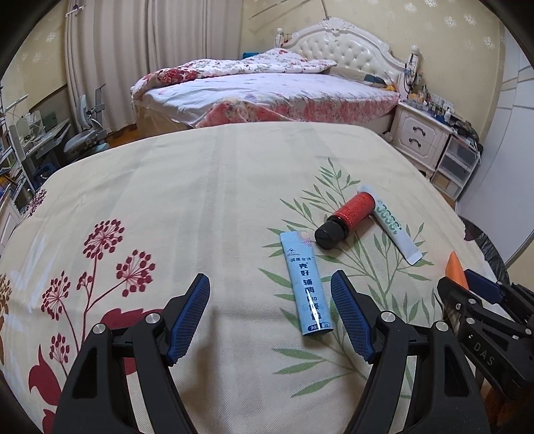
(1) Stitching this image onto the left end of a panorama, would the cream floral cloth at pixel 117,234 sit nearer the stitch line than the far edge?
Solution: no
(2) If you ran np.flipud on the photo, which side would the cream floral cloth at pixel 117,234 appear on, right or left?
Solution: left
